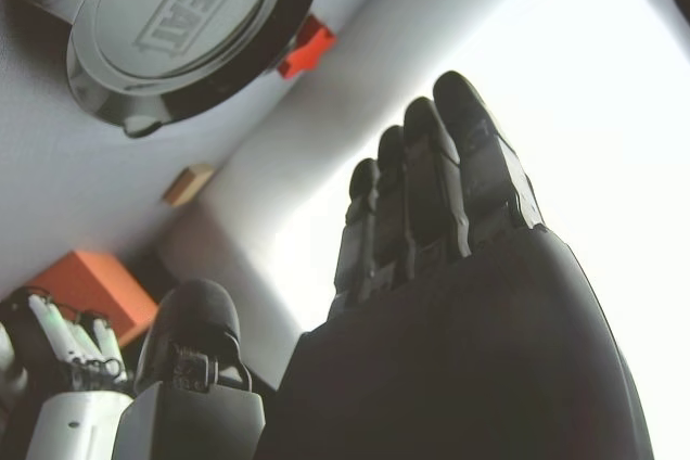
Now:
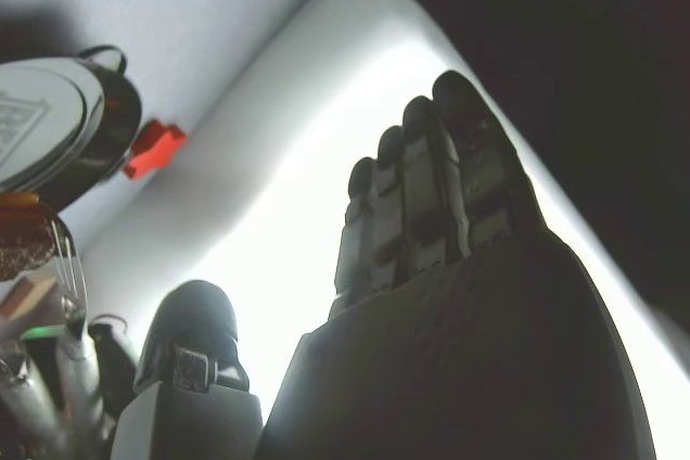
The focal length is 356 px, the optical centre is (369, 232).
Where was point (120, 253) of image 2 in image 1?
[261, 157]
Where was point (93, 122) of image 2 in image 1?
[271, 1]
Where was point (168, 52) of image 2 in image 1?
out of view
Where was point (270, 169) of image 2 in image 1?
[407, 78]
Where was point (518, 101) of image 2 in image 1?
out of view
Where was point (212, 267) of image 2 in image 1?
[339, 178]
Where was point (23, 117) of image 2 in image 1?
out of view
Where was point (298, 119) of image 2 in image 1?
[445, 21]
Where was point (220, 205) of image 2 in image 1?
[354, 115]
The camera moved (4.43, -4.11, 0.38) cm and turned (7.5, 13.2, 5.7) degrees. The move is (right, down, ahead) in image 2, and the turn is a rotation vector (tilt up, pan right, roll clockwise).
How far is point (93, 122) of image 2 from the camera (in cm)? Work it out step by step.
In image 1: (271, 1)
Lens distortion: small
Corrected for the turn = (271, 1) rotated by (-7.5, -13.2, -5.7) degrees = (165, 58)
Shift in x = 165 - 93 = 72 px
Pixels from centre = 165 - 369 = -204 px
Depth = (focal length × move right - pixels from centre × move ahead) / shift = (356 × 4.43 - (-204) × 0.38) / 72 = (1577.08 - (-77.52)) / 72 = 1654.6 / 72 = 23.0 cm
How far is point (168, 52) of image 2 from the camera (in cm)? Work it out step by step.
In image 1: out of view, so can't triangulate
Estimated depth ≈ 23.8 cm
